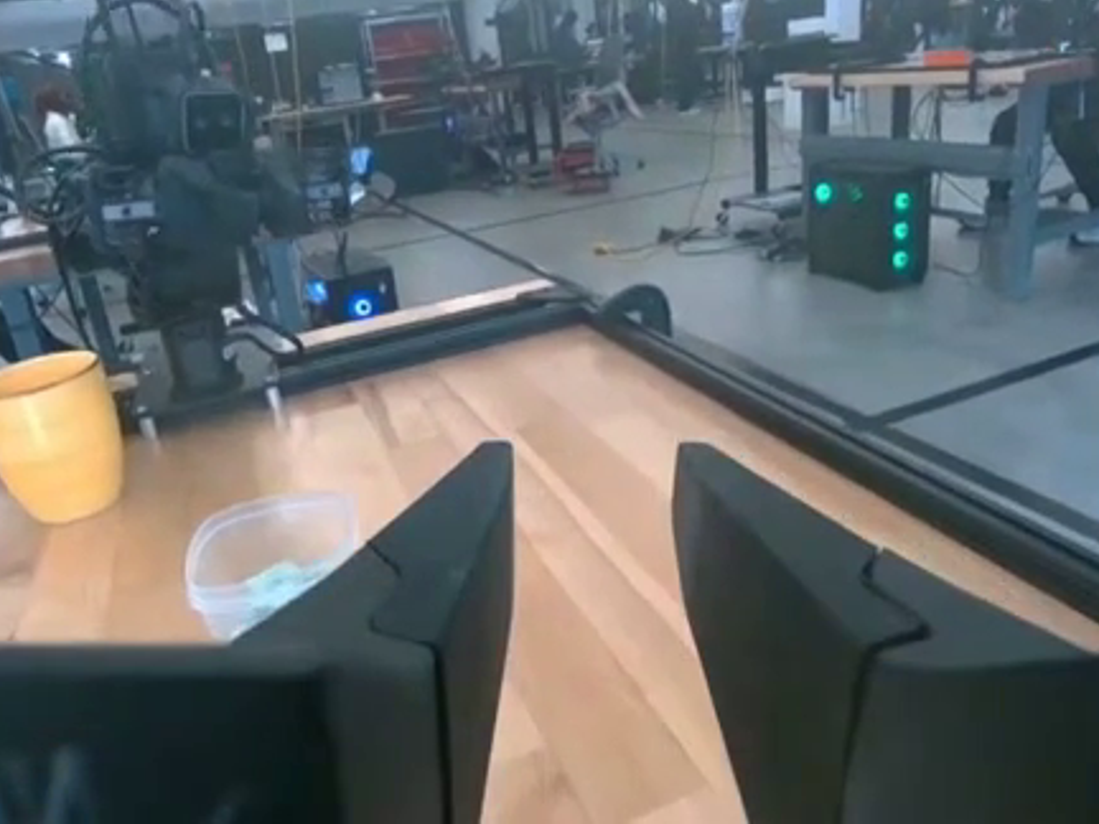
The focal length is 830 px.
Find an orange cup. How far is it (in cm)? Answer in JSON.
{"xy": [47, 436], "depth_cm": 54.4}
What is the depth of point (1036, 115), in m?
3.22
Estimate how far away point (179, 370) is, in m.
0.73
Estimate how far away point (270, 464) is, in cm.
62.2
